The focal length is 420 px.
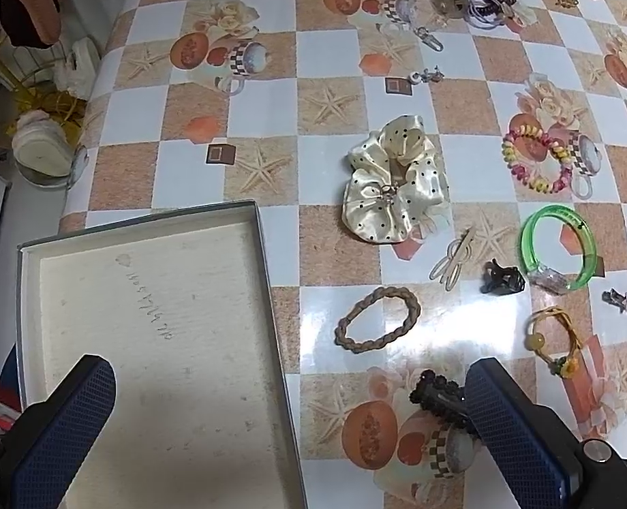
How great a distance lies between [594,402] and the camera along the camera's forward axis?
291 mm

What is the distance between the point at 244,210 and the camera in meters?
0.315

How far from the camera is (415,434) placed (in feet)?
0.960

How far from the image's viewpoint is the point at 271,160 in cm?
35.3

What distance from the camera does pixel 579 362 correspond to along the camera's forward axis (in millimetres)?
302

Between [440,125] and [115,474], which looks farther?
[440,125]

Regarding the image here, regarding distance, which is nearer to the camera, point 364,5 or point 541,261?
point 541,261

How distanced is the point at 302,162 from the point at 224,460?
25.0 cm

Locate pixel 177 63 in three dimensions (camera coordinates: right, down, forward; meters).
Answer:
(-0.137, -0.195, 0.382)

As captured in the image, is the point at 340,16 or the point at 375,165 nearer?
the point at 375,165

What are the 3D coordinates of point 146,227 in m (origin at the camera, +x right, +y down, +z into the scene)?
(-0.131, -0.021, 0.313)

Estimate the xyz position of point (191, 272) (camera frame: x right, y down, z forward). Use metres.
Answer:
(-0.095, 0.014, 0.320)

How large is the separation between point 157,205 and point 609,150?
0.452m

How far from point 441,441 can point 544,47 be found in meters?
0.427

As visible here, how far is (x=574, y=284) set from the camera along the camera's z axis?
318 mm

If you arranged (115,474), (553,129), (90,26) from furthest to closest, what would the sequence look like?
(90,26) → (553,129) → (115,474)

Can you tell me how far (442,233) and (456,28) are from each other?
0.797 feet

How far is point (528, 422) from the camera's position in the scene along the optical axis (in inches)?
3.12

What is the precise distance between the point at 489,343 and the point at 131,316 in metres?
0.285

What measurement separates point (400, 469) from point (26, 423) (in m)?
0.280

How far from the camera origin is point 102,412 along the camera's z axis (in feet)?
0.321

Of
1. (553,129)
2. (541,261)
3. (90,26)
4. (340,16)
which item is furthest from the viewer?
(90,26)

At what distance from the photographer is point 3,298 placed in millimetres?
884
